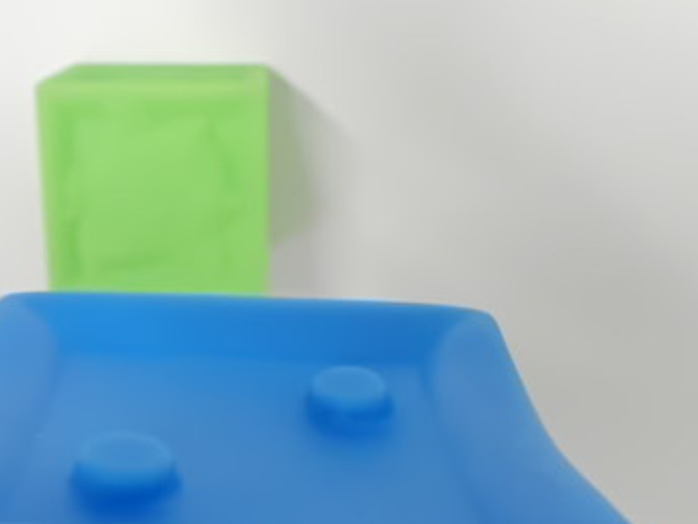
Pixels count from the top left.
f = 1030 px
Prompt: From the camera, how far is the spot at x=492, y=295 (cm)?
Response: Its depth is about 30.8 centimeters.

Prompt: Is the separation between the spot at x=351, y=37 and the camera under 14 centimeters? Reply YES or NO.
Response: NO.

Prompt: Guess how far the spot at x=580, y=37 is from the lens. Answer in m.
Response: Roughly 0.290 meters from the viewpoint.

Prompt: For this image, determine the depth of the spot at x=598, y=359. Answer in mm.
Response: The depth is 316 millimeters.

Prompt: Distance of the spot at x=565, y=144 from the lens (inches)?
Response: I'd estimate 11.7 inches.

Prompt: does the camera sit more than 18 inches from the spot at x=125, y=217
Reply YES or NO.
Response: NO.

